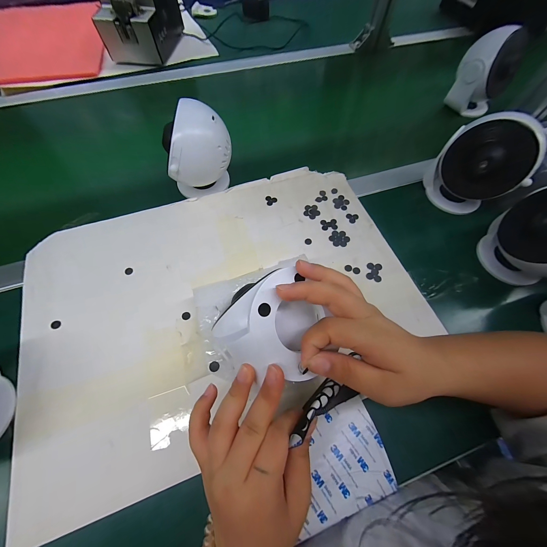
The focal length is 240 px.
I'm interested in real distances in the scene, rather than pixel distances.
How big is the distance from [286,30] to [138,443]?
3.062 ft

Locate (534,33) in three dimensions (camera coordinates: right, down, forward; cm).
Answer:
(79.2, -73.0, 71.7)

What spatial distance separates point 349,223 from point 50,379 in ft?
1.425

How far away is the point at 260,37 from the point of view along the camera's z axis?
628 millimetres

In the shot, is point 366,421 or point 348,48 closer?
point 366,421

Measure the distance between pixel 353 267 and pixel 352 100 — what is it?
28.24 inches

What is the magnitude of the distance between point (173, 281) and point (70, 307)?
0.426 ft

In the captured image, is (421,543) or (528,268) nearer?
(421,543)

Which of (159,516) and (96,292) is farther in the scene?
(96,292)

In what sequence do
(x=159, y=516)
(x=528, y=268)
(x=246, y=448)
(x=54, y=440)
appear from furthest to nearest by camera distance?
(x=528, y=268) → (x=54, y=440) → (x=159, y=516) → (x=246, y=448)

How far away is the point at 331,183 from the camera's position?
40.0 cm

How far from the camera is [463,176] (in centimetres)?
33.4

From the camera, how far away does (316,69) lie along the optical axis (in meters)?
0.929

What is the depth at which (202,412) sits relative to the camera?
0.179 meters

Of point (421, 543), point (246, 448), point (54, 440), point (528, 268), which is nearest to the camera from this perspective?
point (246, 448)

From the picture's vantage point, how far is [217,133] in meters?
0.313

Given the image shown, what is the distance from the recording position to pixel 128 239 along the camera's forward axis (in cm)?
34.8

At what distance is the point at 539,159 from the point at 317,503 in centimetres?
46.8

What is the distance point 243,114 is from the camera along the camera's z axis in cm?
111.9

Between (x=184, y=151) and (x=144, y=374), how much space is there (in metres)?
0.276

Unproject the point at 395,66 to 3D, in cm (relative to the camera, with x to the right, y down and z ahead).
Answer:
(35.1, -59.6, 68.1)

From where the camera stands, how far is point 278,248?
346 mm

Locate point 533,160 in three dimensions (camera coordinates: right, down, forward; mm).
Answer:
(331, -144, 301)
